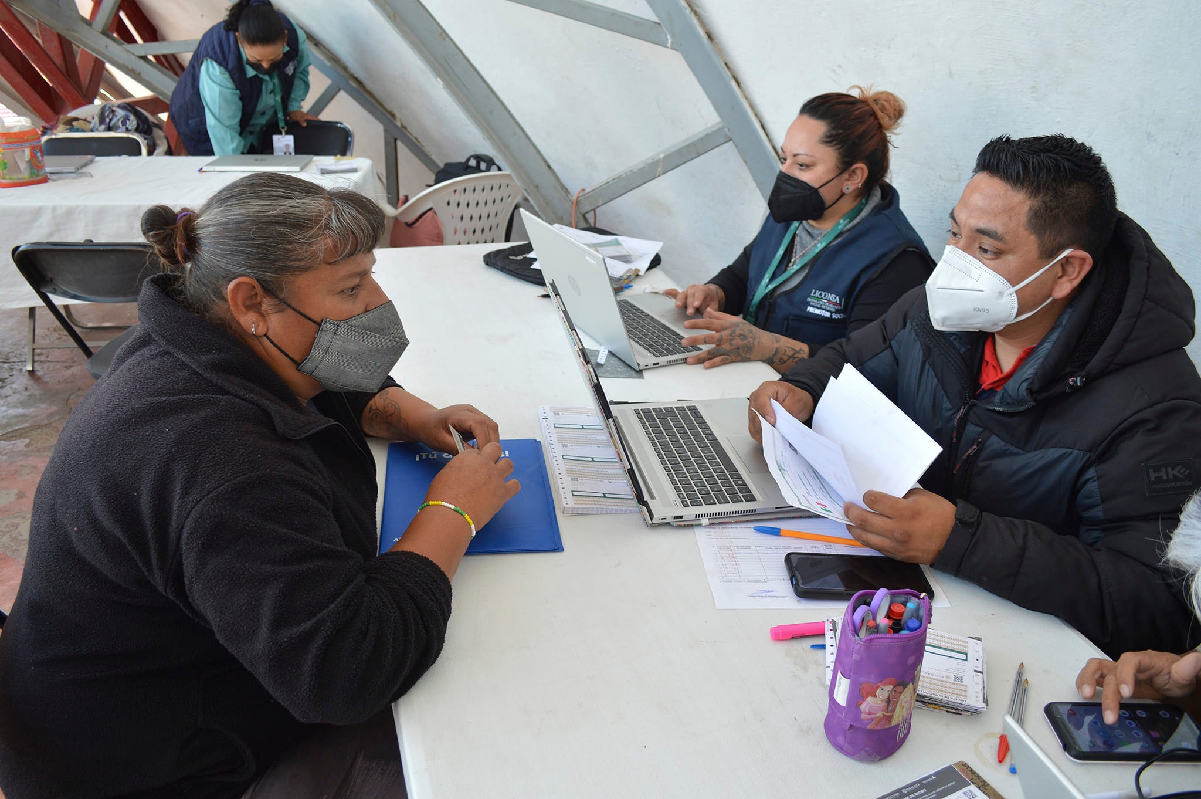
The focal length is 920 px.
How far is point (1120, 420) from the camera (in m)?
1.072
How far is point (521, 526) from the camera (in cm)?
110.8
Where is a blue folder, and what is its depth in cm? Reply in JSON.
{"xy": [507, 520], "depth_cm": 111.8}
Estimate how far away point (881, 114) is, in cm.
169.9
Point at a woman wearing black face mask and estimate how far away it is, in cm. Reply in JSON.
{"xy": [816, 243], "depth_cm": 177.6}
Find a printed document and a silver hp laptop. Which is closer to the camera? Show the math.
Printed document: pixel (763, 562), depth ≈ 107.5 cm
Silver hp laptop: pixel (684, 451), depth ≈ 125.2 cm
Depths: 107.5 < 125.2
Closer to the camera: printed document
